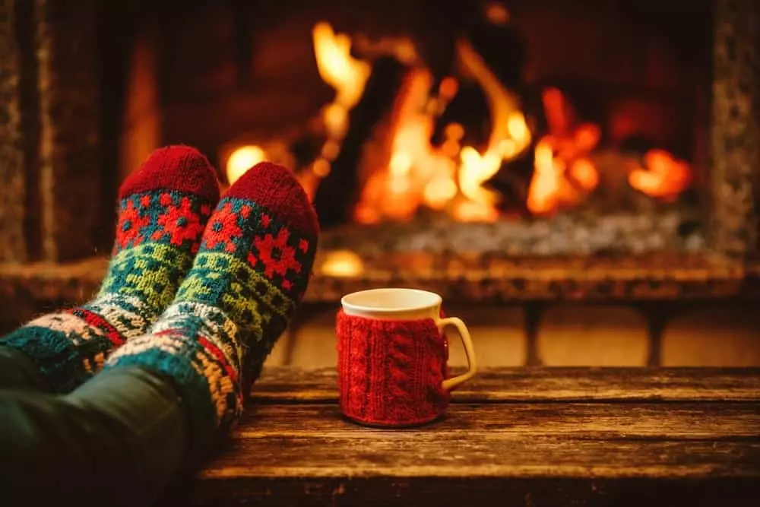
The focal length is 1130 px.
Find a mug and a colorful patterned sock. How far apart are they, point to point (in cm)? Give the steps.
Mug: pixel (396, 356), depth ≈ 83.0 cm
Colorful patterned sock: pixel (233, 299), depth ≈ 89.7 cm
Gap in the image plane ≈ 13.3 cm
Depth gap = 89.7 − 83.0 = 6.7 cm
Straight-line distance = √(gap in the image plane² + depth gap²) = √(13.3² + 6.7²) = 14.9 cm
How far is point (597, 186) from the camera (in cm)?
160.7
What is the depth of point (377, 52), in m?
1.582
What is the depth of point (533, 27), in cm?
161.9
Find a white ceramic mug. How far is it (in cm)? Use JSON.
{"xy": [410, 312], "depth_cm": 83.3}
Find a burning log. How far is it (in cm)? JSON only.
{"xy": [353, 142], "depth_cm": 157.4}
